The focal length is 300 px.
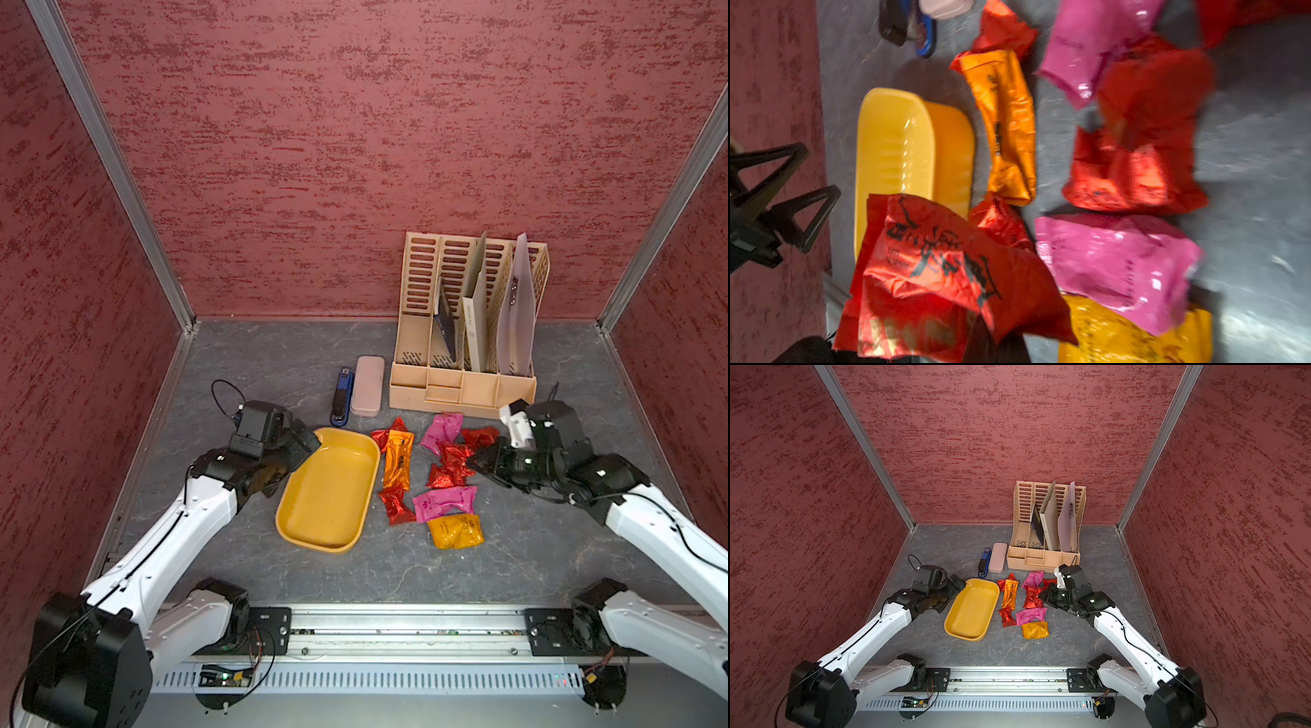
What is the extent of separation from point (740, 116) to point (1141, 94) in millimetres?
740

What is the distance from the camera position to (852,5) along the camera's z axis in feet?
1.594

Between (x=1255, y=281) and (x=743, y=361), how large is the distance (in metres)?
0.853

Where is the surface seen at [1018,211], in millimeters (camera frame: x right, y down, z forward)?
(-3, 27, 297)

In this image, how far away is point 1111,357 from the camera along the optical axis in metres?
0.211

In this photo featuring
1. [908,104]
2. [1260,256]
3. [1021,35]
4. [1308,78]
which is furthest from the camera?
[908,104]

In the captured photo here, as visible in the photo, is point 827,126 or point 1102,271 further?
point 827,126

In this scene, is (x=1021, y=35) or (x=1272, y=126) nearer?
(x=1272, y=126)

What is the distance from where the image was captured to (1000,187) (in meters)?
0.289

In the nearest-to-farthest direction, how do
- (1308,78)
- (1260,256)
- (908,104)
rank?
(1308,78)
(1260,256)
(908,104)

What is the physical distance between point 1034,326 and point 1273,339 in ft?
0.583

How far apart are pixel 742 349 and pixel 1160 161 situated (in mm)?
825

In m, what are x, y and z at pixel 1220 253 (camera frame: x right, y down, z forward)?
(0.121, 0.040, 0.200)

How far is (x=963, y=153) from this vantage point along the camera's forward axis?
0.304m

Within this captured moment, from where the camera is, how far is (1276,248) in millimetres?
183

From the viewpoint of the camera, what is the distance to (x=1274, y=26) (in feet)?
0.563

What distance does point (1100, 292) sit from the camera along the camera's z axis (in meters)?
0.196

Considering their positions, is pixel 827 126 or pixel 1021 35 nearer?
pixel 1021 35

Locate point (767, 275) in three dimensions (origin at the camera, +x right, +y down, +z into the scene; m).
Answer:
(-0.539, 0.186, 0.603)

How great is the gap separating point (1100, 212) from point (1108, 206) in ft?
0.068

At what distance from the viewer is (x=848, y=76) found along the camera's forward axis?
0.514 metres

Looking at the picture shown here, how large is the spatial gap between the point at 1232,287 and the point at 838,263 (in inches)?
26.30

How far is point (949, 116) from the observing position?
0.296 m
